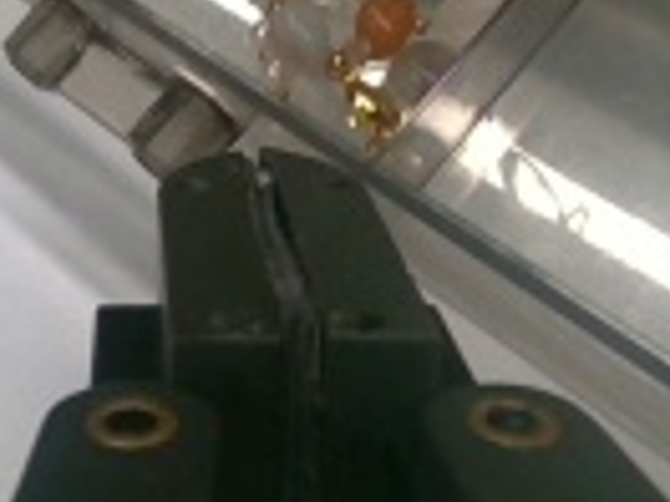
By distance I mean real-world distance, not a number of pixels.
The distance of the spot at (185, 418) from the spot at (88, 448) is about 0.7 centimetres.
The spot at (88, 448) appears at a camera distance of 6.9 centimetres.
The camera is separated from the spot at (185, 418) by 7.2 centimetres.
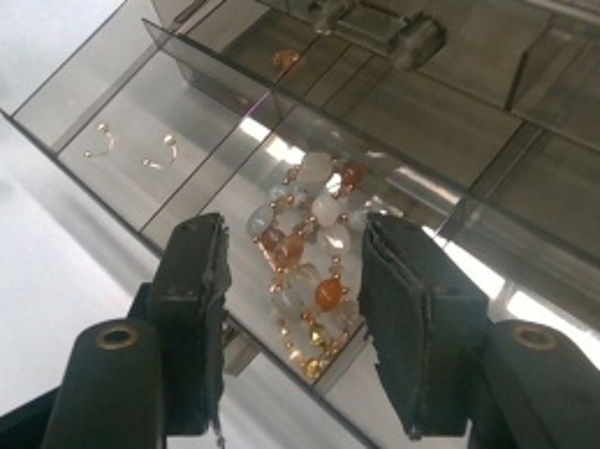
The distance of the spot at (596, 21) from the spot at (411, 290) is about 6.3 centimetres.
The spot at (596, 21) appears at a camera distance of 9.7 centimetres.
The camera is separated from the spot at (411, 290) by 7.8 centimetres.
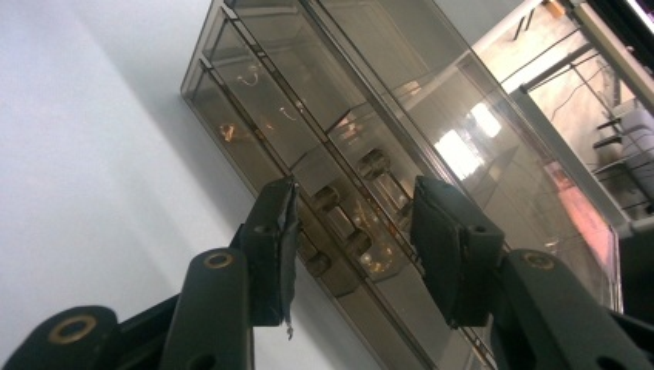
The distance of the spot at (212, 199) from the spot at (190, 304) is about 13.5 centimetres.
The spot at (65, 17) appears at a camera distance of 18.5 centimetres.
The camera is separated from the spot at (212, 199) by 18.5 centimetres.
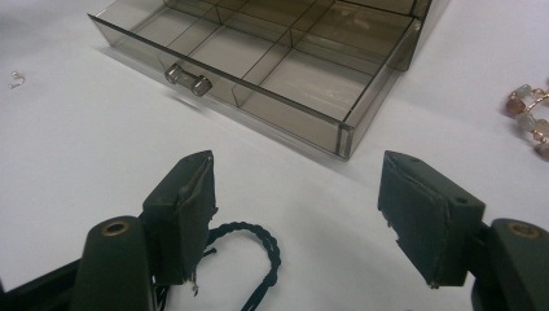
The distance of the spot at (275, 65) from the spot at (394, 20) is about 8.3 centimetres.
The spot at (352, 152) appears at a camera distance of 16.0 centimetres.
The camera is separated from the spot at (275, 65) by 20.7 centimetres.
